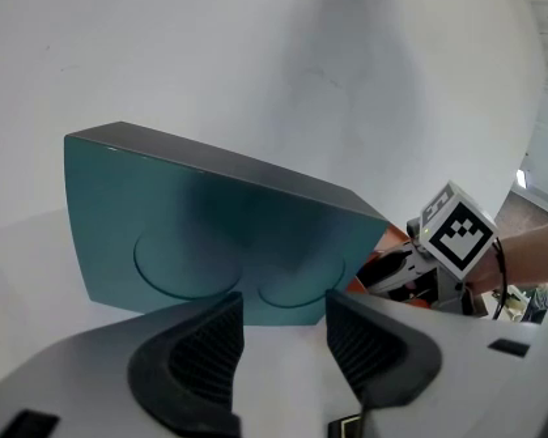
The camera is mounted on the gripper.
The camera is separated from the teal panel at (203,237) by 126 mm.
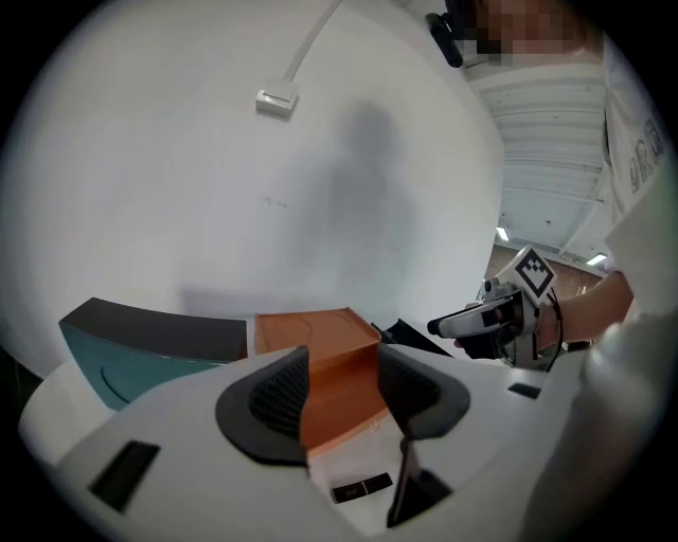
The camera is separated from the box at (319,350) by 268 mm.
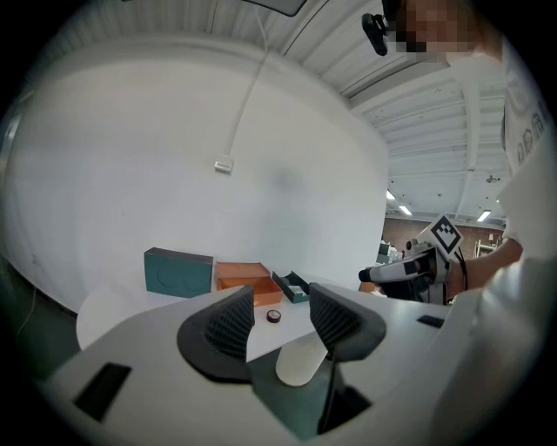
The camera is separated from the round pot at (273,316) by 388 mm.
